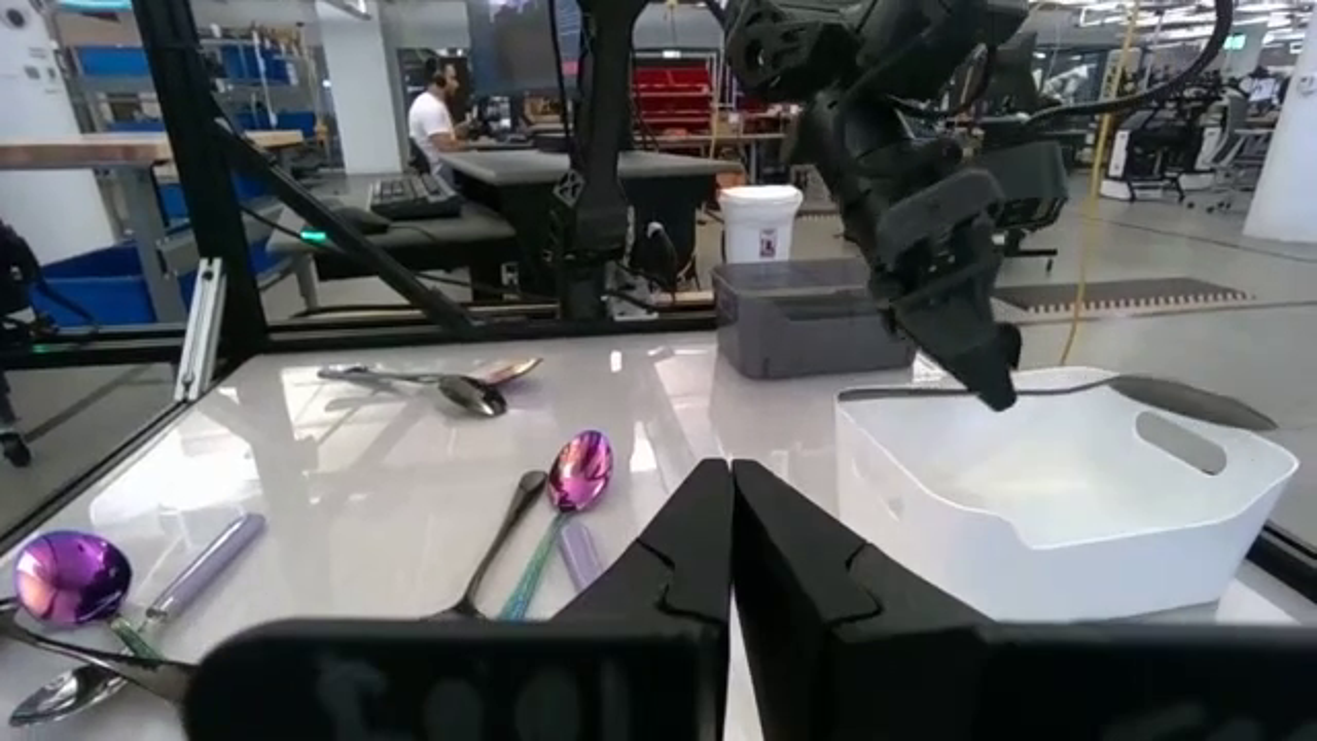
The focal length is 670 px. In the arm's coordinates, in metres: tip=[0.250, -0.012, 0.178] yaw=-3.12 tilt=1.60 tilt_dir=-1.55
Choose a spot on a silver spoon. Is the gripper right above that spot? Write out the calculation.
Silver spoon: at (89, 682)
Going straight down, the gripper lands: below the picture
Offset right in the picture: about -0.269 m
Offset up in the picture: about 0.137 m
Picture right, in the arm's axes = (cos(yaw), sin(yaw)) = (cos(-3.12), sin(-3.12)) = (-1.000, -0.022)
Picture up, in the arm's axes = (-sin(yaw), cos(yaw)) = (0.022, -1.000)
Move = offset right * picture right + offset up * picture up = -0.269 * (-1.000, -0.022) + 0.137 * (0.022, -1.000) = (0.272, -0.131) m
Target = tip + move = (0.250, -0.012) + (0.272, -0.131) = (0.522, -0.143) m
Length of the move = sqrt(0.272^2 + (-0.131)^2) = 0.302 m
Lined up (within 0.02 m)? 0.302 >= 0.02, so no
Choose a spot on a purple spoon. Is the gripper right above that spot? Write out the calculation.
Purple spoon: at (70, 569)
Going straight down, the gripper lands: below the picture
Offset right in the picture: about -0.318 m
Offset up in the picture: about 0.192 m
Picture right, in the arm's axes = (cos(yaw), sin(yaw)) = (cos(-3.12), sin(-3.12)) = (-1.000, -0.022)
Picture up, in the arm's axes = (-sin(yaw), cos(yaw)) = (0.022, -1.000)
Move = offset right * picture right + offset up * picture up = -0.318 * (-1.000, -0.022) + 0.192 * (0.022, -1.000) = (0.322, -0.185) m
Target = tip + move = (0.250, -0.012) + (0.322, -0.185) = (0.572, -0.197) m
Length of the move = sqrt(0.322^2 + (-0.185)^2) = 0.371 m
Lined up (within 0.02 m)? 0.371 >= 0.02, so no
